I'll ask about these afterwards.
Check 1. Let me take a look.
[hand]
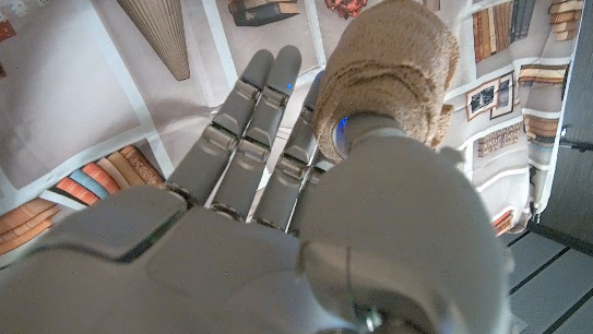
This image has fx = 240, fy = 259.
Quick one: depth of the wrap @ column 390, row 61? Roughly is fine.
~93 millimetres

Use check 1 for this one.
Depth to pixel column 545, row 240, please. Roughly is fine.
~1562 millimetres

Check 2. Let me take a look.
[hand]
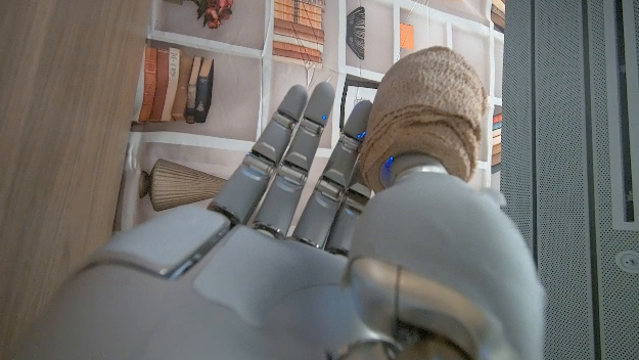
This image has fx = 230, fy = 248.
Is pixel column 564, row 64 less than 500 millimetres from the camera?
no

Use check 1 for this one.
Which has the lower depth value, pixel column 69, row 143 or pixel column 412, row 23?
pixel column 412, row 23

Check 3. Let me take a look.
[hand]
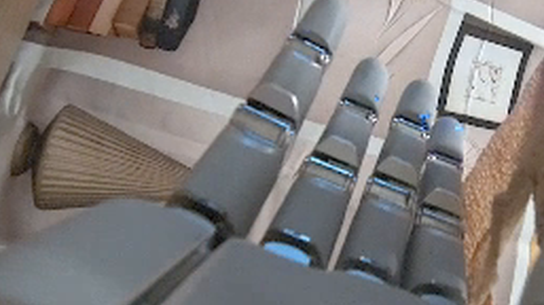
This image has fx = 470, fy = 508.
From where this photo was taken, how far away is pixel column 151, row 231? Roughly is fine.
~82 millimetres

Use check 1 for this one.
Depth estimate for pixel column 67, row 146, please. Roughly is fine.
~335 millimetres

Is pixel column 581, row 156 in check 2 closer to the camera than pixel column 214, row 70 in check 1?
no

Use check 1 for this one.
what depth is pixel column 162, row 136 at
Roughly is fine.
~377 millimetres

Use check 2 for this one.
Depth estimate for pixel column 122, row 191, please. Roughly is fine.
~361 millimetres

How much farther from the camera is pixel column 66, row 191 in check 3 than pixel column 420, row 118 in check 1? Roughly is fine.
341 millimetres

